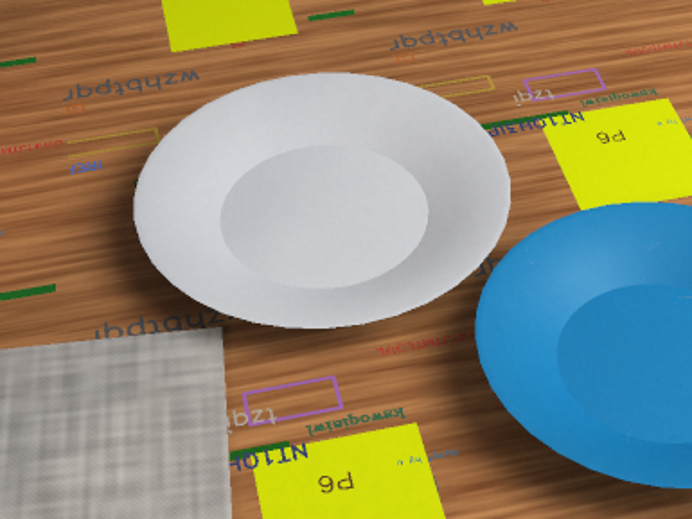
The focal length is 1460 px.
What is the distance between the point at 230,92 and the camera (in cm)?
67.8

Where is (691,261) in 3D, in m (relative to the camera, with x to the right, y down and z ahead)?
(0.143, 0.001, 0.601)

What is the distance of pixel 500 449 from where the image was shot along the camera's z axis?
21.64 inches

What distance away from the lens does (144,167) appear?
0.643 m

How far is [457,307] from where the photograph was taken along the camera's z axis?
0.602 m

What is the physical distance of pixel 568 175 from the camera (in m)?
0.656

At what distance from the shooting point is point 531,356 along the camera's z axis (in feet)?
1.865

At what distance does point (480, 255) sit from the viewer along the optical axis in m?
0.596

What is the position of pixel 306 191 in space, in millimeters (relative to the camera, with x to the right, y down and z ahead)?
(-17, -30, 650)

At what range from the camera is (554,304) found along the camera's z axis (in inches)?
23.22

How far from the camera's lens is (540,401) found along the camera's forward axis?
54.9 centimetres
